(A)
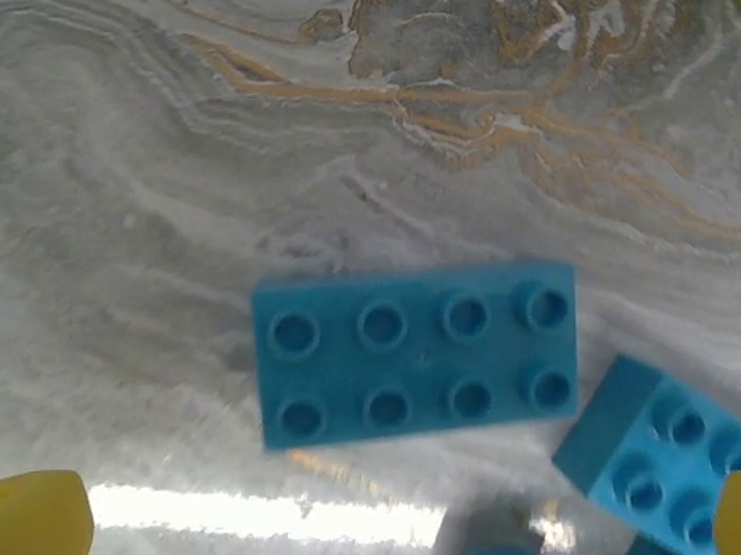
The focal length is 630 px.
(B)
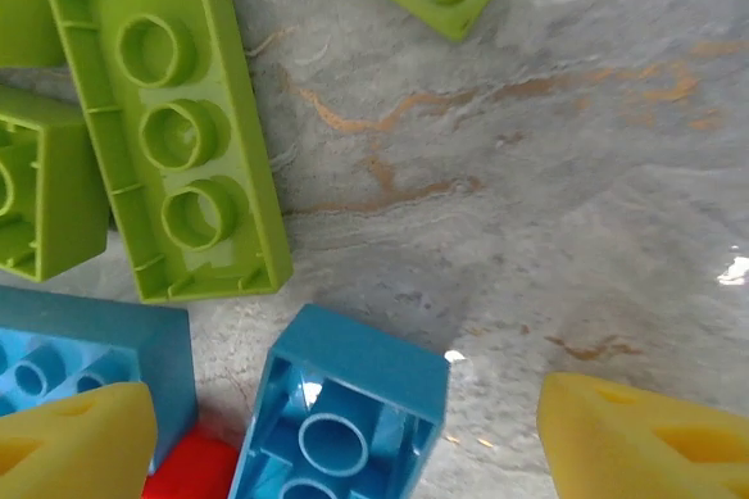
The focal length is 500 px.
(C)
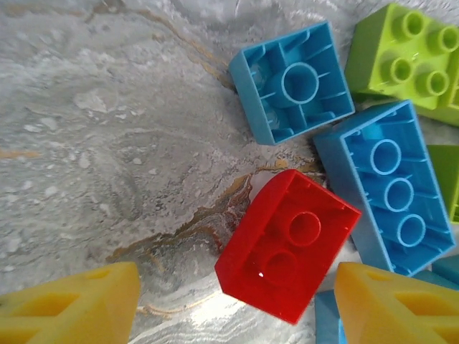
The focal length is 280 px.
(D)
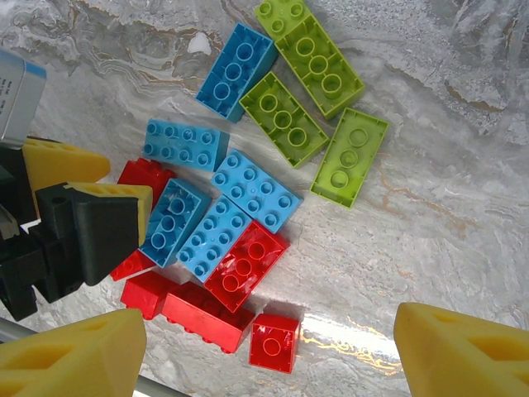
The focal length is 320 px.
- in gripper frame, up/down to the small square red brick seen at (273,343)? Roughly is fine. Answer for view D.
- Down by 12 centimetres
